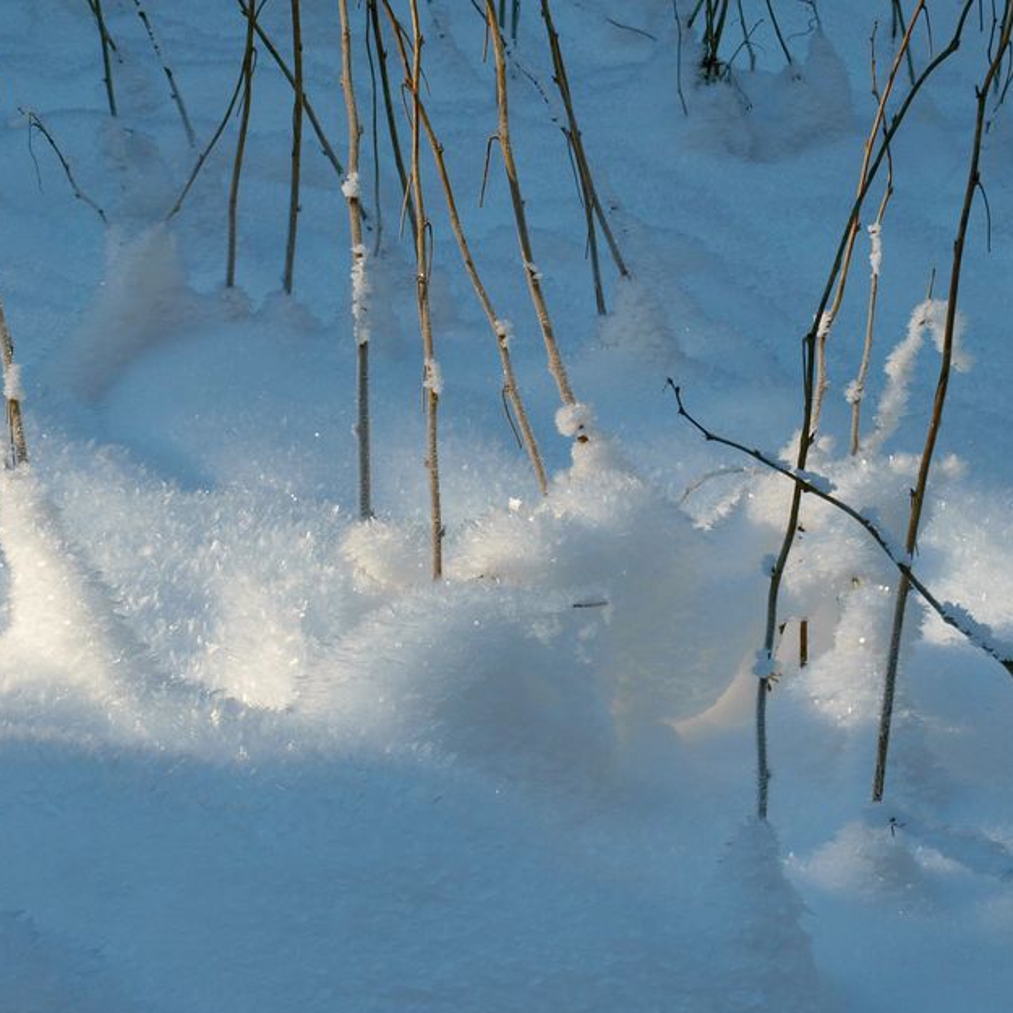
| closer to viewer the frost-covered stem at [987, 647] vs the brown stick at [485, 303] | The frost-covered stem |
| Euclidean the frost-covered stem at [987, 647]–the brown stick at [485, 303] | 425 millimetres |
